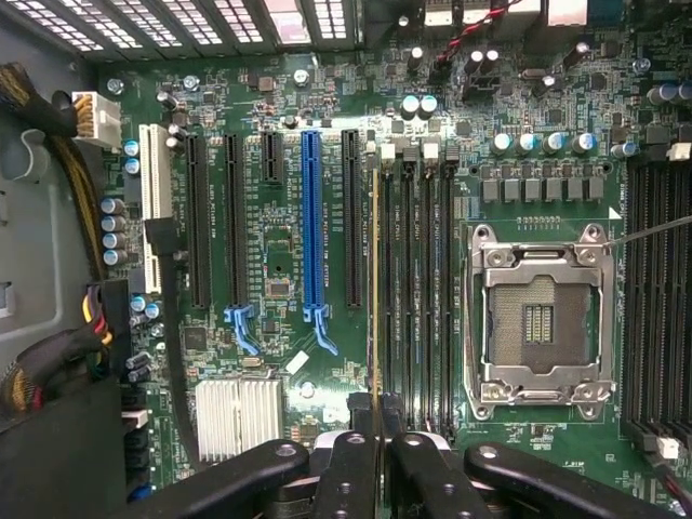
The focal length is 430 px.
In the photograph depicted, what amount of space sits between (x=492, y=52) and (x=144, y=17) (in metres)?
0.160

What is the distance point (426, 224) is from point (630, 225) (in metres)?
0.102

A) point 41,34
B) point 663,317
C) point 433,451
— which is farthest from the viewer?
point 663,317

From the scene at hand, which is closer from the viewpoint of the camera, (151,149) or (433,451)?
(433,451)

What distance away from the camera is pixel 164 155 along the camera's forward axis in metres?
0.220

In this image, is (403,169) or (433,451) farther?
(403,169)

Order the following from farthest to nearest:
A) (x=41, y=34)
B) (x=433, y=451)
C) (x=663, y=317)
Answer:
1. (x=663, y=317)
2. (x=41, y=34)
3. (x=433, y=451)

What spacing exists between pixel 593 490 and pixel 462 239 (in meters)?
0.151

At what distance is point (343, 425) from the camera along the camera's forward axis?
0.229 meters

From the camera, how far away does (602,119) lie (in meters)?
0.213

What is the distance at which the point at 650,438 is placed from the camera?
20.4 cm

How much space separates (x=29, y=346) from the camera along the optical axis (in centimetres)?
18.9

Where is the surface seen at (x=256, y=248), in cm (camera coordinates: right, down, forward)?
(-4.7, -0.9, 22.8)

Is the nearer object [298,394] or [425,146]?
[425,146]

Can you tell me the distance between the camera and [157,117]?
0.226m

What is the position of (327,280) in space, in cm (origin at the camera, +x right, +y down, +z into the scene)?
(-0.9, 0.8, 22.6)

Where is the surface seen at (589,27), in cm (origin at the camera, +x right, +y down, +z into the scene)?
(12.3, -11.9, 21.1)

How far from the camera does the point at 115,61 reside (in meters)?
0.225

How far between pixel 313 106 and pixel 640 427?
0.233 m

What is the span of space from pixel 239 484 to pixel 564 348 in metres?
0.191

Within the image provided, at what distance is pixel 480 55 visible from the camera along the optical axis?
203mm

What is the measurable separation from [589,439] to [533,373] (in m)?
0.050

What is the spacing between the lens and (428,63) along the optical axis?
21.6 cm
